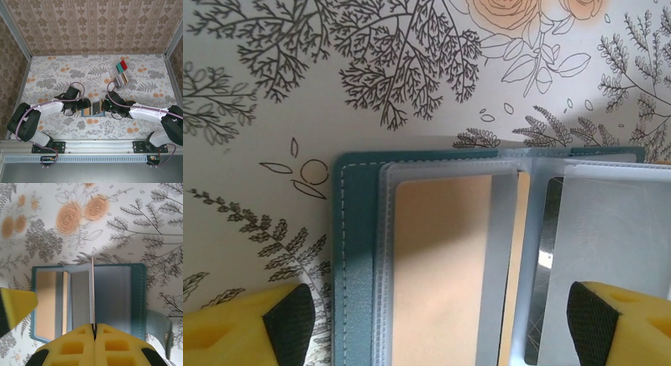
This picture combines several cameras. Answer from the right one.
### State how much farther from the camera point <423, 255> is than point <252, 305>.
[A] 1.4 centimeters [B] 7.6 centimeters [C] 4.4 centimeters [D] 2.5 centimeters
D

### How far is the tan-brown card near <439, 270> away from point <659, 224>?
[A] 9.0 centimeters [B] 25.9 centimeters [C] 15.2 centimeters
A

### From this vantage point, how far off is the tan-brown card near <439, 270>?
[A] 10.8 centimeters [B] 5.0 centimeters
A

### how far between point <304, 285> and point <423, 255>
[A] 3.5 centimeters [B] 10.0 centimeters [C] 5.0 centimeters [D] 7.1 centimeters
A

### What's the camera depth reading for point <367, 209>?
[A] 9.5 centimeters [B] 19.1 centimeters
A

### Report the depth value at point <358, 252>.
[A] 4.8 centimeters [B] 9.7 centimeters [C] 6.8 centimeters
B

